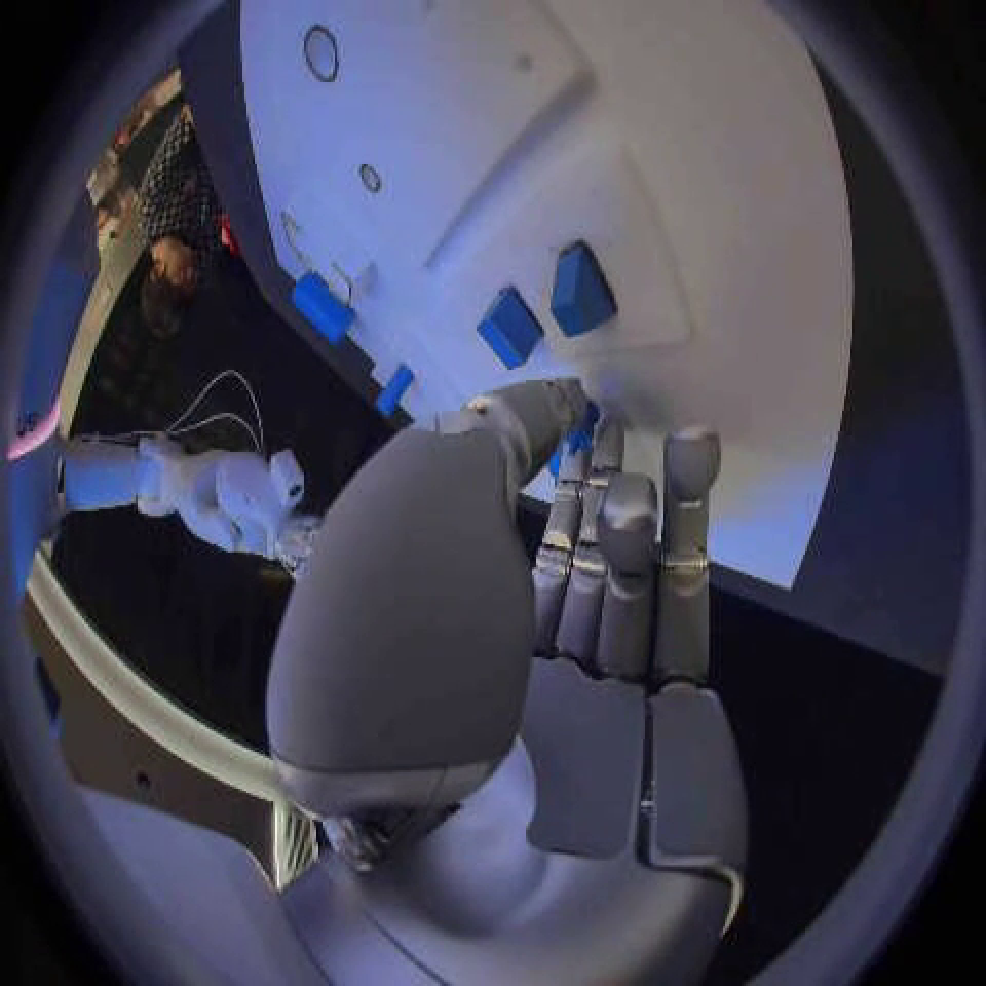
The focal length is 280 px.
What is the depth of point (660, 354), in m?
0.087
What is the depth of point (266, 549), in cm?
29.0
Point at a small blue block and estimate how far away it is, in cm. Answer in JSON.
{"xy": [508, 323], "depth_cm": 10.1}
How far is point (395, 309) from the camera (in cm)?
17.7
